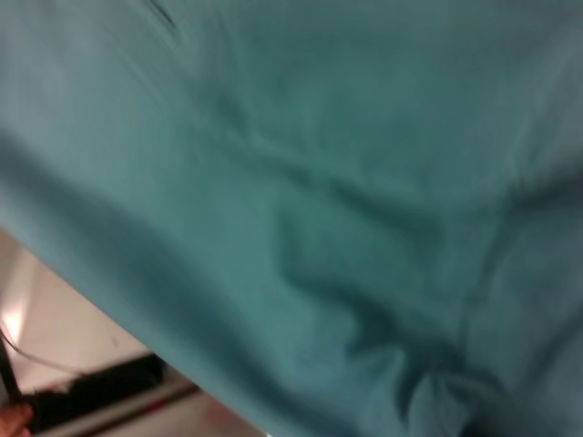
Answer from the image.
When the spot at (42, 326) and the spot at (90, 359) are compared by distance to the camera, the closer is the spot at (42, 326).
When the spot at (87, 322) and the spot at (15, 269) are compared by distance to the camera, the closer is the spot at (15, 269).
The camera depth at the spot at (39, 287) is 73.6 centimeters.
By my estimate, the spot at (74, 310) is 81.2 centimeters from the camera.
The z-distance from the camera to the spot at (66, 323) is 81.8 centimeters.
Straight-line distance, the spot at (66, 323) to the spot at (42, 326): 3.8 centimeters.
